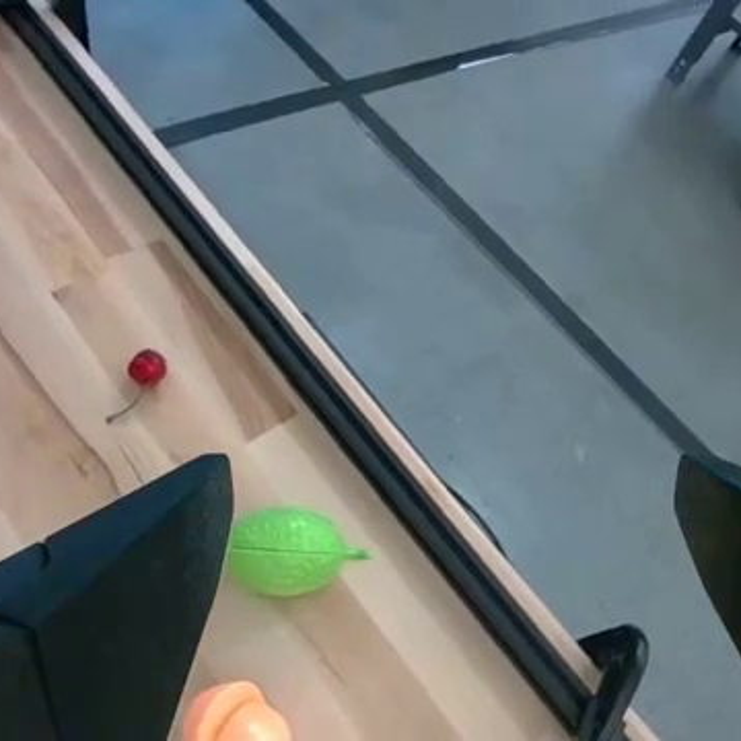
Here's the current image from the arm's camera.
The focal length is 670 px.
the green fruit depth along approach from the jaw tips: 0.208m
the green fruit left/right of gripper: left
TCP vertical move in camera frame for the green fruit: down
